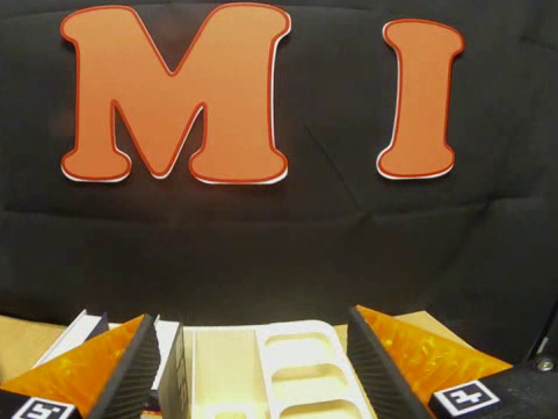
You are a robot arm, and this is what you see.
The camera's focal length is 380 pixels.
Q1. what is distance of point 514,283 to the camera
Give it in cm. Roughly is fine.
A1. 73 centimeters

Q2. Could you check which is nearer to the camera, the spot near 167,412 or point 508,320?
A2. the spot near 167,412

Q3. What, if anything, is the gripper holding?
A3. The gripper does not appear to be holding anything.

Q4. Find the distance between point 483,233 and the camera. Give it in cm. Roughly is fine.
A4. 67 centimeters

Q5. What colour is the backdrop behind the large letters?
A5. The backdrop is black.

Q6. What's the camera depth reading for point 175,236? Give it in cm. Roughly is fine.
A6. 59 centimeters

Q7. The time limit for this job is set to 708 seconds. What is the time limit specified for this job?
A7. 708 seconds

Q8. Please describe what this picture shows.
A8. The picture shows the large orange letters M and I on a black backdrop, with a cream compartmented object and some box-like or book-like items below, between two gripper fingers with orange parts.

